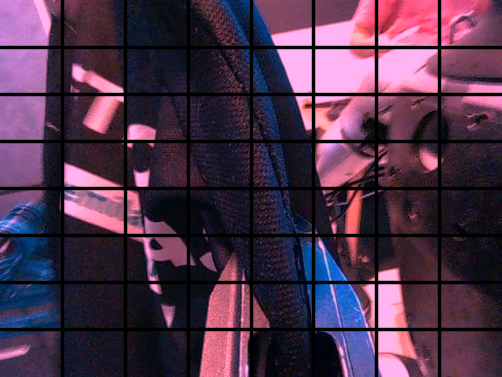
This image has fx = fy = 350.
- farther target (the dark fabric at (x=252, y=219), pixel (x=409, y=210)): Pixel (x=409, y=210).
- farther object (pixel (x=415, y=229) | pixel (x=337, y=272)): Pixel (x=415, y=229).
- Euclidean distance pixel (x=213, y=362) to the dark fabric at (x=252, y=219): 2.7cm.
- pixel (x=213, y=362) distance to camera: 6.2cm.
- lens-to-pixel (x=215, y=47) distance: 7.0cm.
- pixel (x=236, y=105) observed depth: 7.0cm.
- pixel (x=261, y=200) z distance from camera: 6.9cm.
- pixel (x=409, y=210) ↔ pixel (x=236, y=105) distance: 18.8cm.
